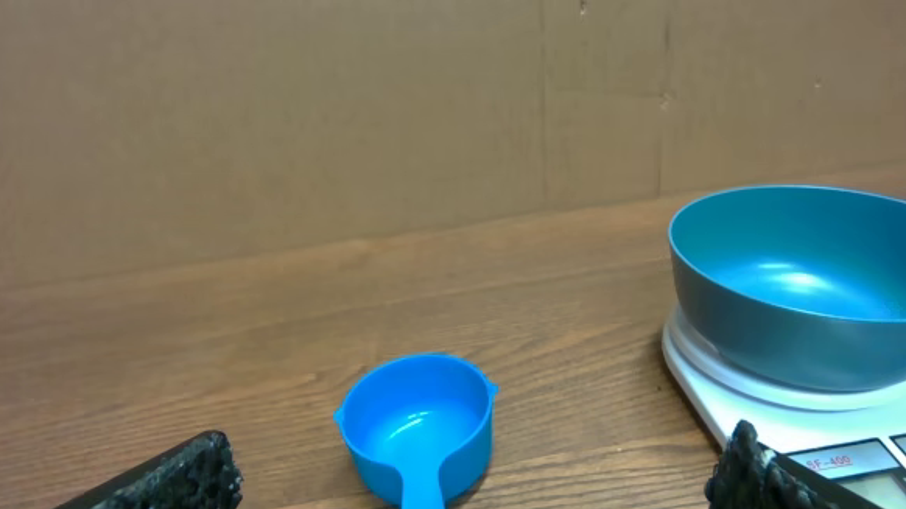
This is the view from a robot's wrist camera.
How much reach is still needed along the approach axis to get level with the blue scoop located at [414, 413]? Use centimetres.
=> The blue scoop located at [414, 413] is 18.8 centimetres ahead.
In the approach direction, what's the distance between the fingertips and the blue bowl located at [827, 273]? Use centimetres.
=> 25.4 centimetres or so.
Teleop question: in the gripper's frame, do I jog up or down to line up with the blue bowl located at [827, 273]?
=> To aim directly at the blue bowl located at [827, 273], the end effector must shift, in its own frame, down.
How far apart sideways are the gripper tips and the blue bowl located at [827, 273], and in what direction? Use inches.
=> Maybe 9.6 inches right.
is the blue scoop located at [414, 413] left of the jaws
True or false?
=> true
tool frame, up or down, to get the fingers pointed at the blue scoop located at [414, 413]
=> In the gripper's frame, pointing straight at the blue scoop located at [414, 413] requires the gripper to move down.
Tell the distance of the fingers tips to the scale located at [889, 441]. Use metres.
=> That's about 0.280 metres.
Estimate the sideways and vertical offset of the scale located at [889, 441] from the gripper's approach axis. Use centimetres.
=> In the end effector's frame, pointing the fingers straight at the scale located at [889, 441] calls for a shift of 21.5 centimetres right and 12.1 centimetres down.
